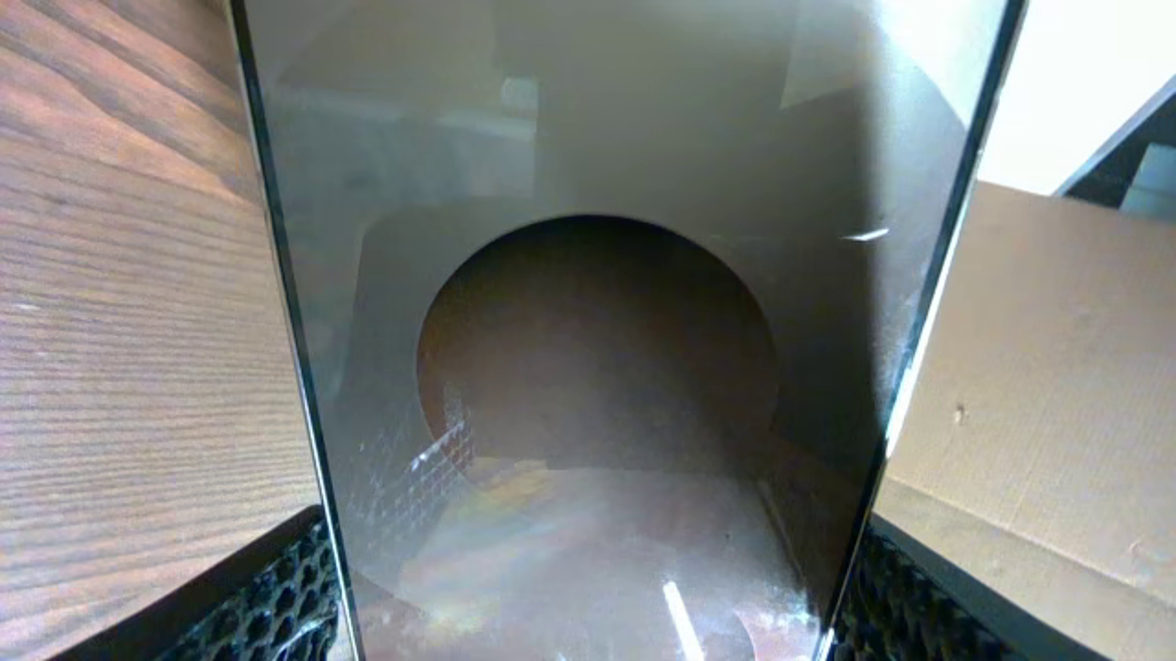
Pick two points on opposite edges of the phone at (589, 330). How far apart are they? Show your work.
Actual span ≈ 8.6 cm
Edges: (291, 330), (928, 330)
Span in pixels = 928 - 291 = 637 px
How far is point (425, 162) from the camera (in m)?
0.072
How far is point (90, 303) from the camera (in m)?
0.202
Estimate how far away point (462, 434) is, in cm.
8.7
